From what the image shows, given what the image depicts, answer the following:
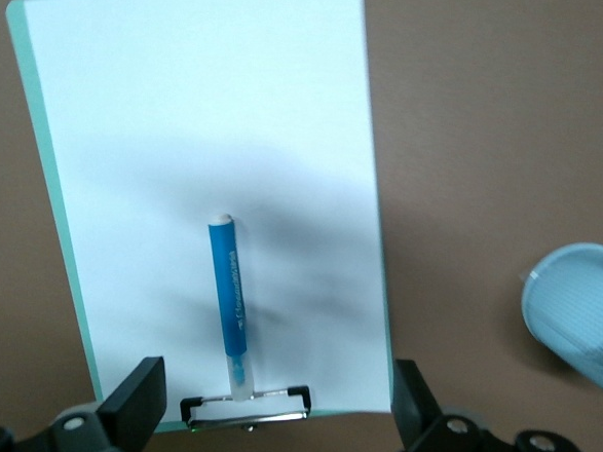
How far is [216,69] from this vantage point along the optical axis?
0.841ft

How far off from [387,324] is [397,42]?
191 millimetres

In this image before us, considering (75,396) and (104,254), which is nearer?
(104,254)

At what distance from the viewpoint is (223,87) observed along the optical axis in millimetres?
258

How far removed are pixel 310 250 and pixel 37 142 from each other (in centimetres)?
19.7

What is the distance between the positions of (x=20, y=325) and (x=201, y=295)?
0.14 m

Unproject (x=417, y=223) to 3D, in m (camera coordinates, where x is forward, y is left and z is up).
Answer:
(0.273, -0.080, 0.002)

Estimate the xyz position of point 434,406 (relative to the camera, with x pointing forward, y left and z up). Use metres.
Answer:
(0.116, -0.039, -0.053)

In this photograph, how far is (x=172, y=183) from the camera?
0.27m

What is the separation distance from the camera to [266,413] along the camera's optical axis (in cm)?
29.2

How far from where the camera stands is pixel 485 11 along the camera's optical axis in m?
0.25

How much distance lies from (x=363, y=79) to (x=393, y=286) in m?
0.14

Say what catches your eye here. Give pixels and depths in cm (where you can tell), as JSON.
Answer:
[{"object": "light-blue mesh cup", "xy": [590, 322]}, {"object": "marker", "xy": [230, 306], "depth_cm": 26.9}]

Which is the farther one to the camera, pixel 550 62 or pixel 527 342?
pixel 527 342

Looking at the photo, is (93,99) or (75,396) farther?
(75,396)

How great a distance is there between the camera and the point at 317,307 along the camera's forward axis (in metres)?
0.28

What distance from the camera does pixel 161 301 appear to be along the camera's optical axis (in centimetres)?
28.3

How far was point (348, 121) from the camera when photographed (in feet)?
0.85
